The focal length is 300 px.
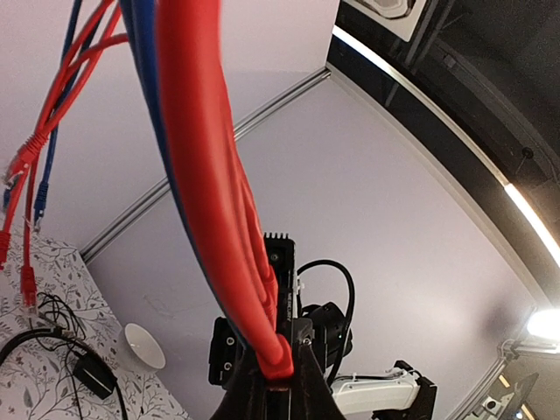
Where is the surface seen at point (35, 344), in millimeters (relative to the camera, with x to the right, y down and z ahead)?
(-374, 214, 320)

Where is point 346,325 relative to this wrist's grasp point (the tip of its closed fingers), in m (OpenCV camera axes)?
(0.078, 0.086, 0.223)

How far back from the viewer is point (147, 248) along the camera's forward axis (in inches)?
29.76

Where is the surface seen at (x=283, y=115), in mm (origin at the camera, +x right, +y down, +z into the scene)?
(20, -277, 882)

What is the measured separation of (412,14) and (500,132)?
1202 mm

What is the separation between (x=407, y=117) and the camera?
2.420m

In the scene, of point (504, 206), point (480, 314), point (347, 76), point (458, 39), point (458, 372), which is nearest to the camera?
point (458, 372)

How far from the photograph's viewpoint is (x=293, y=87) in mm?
873

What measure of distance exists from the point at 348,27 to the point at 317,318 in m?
2.484

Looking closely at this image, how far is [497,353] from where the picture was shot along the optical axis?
0.639 m

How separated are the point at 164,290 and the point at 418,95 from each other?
2.040 metres

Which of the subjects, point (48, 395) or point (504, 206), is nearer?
point (48, 395)

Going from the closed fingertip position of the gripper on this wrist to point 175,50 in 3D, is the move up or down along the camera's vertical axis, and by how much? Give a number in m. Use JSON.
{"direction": "up", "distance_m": 0.071}

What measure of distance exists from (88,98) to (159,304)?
0.530 metres

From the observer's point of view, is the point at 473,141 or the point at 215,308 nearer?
the point at 215,308

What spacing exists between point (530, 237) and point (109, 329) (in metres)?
2.936

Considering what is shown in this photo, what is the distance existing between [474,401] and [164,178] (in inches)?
42.61

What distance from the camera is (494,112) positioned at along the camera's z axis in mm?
1839

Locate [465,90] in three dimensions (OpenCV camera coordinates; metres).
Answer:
(1.528, -0.933, 1.961)

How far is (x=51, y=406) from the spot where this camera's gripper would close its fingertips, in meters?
0.417

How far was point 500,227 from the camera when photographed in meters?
2.145

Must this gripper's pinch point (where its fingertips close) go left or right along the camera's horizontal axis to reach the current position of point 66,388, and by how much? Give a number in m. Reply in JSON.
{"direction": "left", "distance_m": 0.321}

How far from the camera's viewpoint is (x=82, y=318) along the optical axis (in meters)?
0.497

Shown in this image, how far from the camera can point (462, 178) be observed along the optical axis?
7.472ft

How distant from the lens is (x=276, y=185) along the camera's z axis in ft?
2.666

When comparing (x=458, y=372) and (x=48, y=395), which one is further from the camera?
(x=458, y=372)

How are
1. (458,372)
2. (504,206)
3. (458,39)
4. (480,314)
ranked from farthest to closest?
(504,206), (458,39), (480,314), (458,372)
